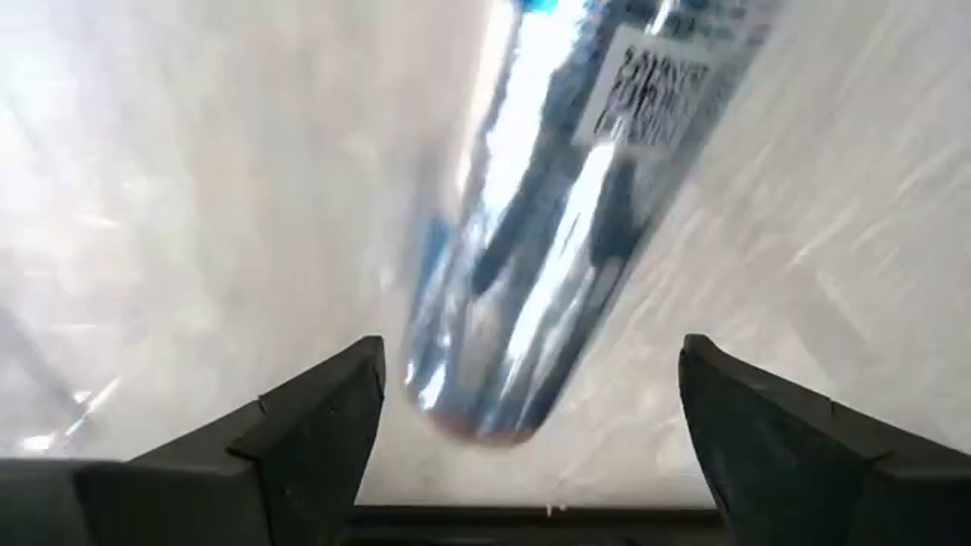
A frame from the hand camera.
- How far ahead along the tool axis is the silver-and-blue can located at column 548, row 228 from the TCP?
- 6.1 cm.
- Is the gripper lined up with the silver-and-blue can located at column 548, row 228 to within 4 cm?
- Yes.
